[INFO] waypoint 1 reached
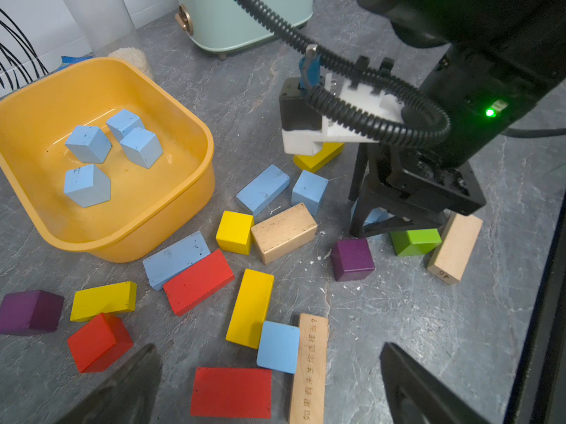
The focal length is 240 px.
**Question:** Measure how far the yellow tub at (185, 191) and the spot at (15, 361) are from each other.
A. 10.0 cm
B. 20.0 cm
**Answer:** B. 20.0 cm

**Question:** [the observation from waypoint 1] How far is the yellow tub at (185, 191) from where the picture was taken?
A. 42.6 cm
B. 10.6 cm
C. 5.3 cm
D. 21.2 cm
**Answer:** D. 21.2 cm

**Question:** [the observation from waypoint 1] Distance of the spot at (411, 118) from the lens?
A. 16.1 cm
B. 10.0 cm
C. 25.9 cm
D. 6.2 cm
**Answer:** A. 16.1 cm

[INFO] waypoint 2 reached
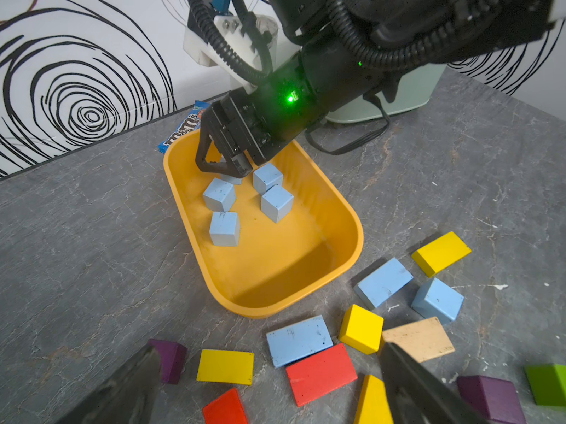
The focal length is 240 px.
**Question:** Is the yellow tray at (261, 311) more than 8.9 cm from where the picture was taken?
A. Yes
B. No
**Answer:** A. Yes

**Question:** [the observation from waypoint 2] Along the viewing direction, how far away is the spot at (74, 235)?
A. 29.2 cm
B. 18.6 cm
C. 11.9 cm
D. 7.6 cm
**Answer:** A. 29.2 cm

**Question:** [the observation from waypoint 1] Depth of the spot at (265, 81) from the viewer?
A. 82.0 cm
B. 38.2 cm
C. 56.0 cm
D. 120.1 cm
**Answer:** B. 38.2 cm

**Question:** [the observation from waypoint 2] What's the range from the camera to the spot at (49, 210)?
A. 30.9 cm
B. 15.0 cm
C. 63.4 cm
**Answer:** A. 30.9 cm

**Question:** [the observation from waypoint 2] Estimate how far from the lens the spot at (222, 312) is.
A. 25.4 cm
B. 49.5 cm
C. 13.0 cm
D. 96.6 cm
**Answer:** A. 25.4 cm

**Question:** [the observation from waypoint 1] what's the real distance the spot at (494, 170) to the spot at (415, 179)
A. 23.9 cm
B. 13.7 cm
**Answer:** A. 23.9 cm

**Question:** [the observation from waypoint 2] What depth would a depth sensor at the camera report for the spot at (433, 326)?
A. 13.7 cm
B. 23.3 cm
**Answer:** B. 23.3 cm

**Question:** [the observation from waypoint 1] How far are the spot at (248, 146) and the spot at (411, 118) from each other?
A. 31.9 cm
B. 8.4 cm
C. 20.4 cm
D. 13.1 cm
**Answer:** C. 20.4 cm

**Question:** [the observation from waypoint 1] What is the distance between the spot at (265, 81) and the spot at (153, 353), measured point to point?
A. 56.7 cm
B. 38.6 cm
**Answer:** B. 38.6 cm

